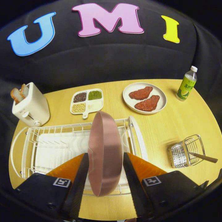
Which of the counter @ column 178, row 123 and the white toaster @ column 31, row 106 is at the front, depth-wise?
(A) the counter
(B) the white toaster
(B) the white toaster
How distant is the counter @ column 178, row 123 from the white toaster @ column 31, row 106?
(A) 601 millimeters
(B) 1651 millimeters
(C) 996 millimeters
(A) 601 millimeters
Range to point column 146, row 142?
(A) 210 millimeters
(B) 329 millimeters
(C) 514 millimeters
(B) 329 millimeters
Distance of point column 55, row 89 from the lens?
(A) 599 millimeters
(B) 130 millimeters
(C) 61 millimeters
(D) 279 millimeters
(A) 599 millimeters
